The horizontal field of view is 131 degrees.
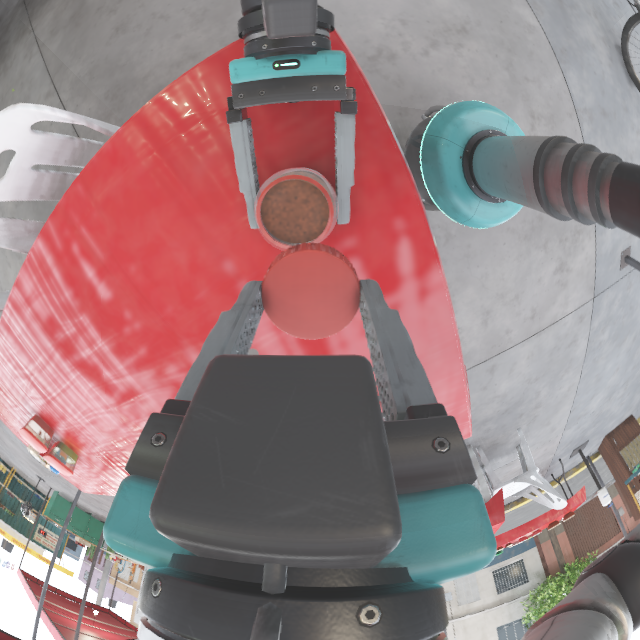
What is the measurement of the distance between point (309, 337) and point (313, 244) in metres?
0.06

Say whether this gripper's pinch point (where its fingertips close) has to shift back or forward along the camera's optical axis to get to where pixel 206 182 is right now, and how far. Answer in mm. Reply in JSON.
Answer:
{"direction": "forward", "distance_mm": 91}

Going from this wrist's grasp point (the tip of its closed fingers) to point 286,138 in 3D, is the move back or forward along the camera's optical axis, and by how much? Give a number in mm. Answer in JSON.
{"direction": "forward", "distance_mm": 71}

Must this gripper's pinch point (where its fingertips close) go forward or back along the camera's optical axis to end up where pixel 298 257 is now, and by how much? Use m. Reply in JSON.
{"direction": "back", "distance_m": 0.022}

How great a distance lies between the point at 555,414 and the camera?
5.830 feet

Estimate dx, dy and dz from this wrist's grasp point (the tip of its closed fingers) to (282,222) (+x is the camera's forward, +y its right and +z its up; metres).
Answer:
(0.056, -0.026, 0.065)

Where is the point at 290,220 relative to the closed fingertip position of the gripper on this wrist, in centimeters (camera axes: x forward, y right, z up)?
(5.5, -1.9, 6.6)

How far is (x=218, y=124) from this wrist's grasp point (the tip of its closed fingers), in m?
0.22

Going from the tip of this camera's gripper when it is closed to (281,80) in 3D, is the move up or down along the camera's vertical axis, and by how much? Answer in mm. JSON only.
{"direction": "up", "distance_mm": 148}

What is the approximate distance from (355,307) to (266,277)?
5.4cm

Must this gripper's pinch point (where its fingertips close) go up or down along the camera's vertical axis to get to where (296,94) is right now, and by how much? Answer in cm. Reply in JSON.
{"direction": "up", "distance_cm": 14.0}

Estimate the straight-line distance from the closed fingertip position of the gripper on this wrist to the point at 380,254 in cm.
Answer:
16.7

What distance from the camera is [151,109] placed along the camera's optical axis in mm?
206

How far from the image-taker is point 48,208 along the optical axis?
86.1 cm

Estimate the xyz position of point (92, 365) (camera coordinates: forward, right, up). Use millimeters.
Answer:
(400, -431, -86)

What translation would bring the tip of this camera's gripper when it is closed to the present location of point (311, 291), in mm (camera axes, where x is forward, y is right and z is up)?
(-12, 0, -1)

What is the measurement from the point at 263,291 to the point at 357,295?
53mm

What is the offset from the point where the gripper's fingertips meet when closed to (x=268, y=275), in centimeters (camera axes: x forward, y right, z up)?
(-1.7, -2.3, 0.8)

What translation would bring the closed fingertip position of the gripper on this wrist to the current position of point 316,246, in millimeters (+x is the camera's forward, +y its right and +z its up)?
(-17, 3, 24)

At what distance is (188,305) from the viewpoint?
0.34 m
